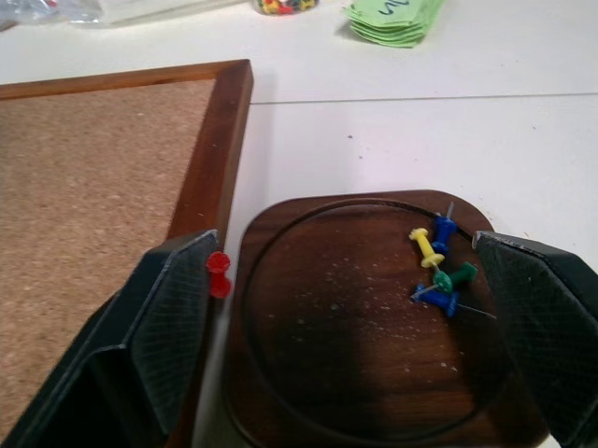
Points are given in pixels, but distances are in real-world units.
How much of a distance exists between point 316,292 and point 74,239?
3.95 inches

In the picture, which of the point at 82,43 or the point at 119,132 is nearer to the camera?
the point at 119,132

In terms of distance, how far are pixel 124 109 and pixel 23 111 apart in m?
0.07

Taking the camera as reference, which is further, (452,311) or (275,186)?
(275,186)

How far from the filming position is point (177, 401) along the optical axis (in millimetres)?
72

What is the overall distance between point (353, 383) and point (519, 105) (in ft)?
0.62

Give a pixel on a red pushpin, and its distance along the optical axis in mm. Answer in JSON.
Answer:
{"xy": [219, 273], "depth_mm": 101}

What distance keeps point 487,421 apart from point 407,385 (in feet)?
0.07

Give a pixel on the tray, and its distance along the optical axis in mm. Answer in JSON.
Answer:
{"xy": [375, 326], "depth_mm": 120}

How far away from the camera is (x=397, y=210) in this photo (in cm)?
15.5

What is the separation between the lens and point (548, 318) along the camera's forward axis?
0.07 meters

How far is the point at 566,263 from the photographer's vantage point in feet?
0.24

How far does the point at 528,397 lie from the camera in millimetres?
99

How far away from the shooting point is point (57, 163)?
18.6 cm

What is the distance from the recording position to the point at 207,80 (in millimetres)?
232

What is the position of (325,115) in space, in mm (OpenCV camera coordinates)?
(18, -63, 215)

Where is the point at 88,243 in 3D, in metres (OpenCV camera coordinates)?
(-0.082, 0.008, 0.146)

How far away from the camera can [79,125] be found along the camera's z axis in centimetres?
20.8

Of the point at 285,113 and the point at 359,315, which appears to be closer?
the point at 359,315
